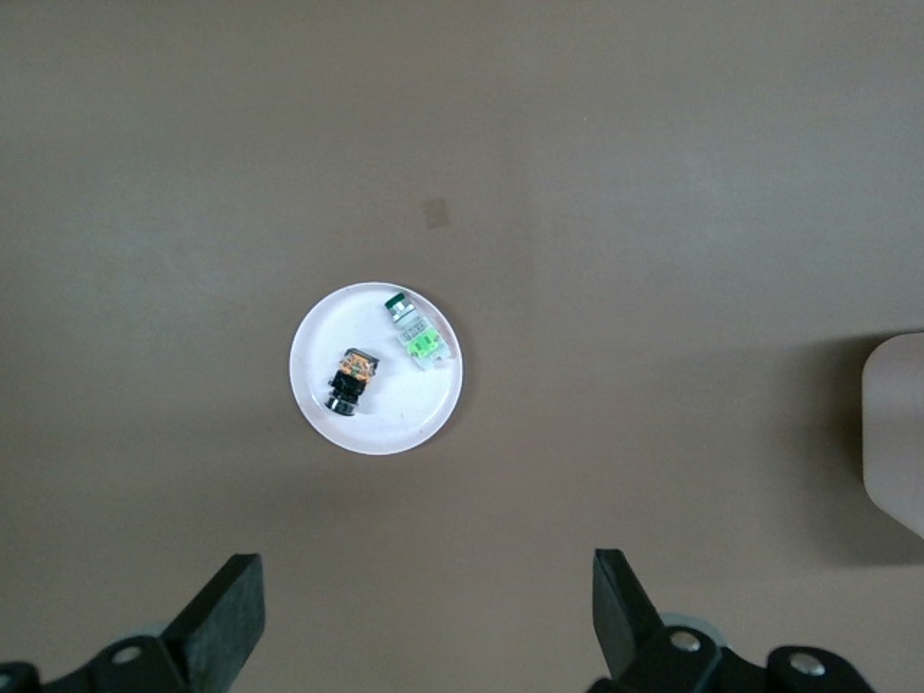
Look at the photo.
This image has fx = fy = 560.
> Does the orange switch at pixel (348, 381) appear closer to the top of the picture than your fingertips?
Yes
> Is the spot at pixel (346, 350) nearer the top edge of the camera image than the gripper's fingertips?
Yes
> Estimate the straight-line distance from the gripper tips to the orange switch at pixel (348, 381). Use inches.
Roughly 17.2 in
